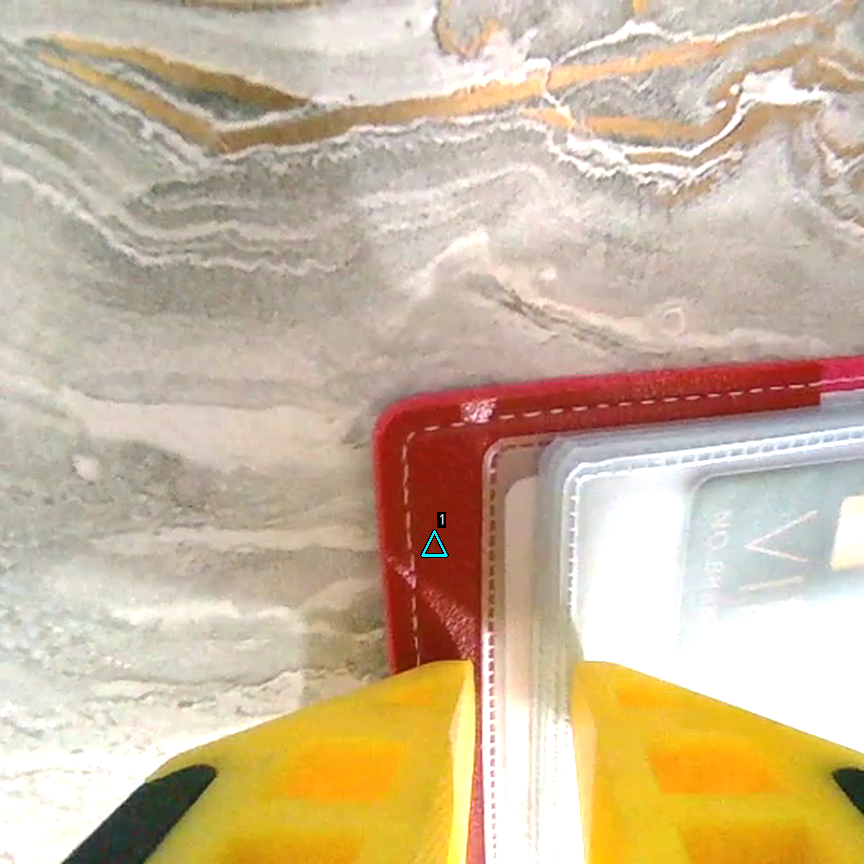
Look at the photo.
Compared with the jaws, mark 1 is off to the left.
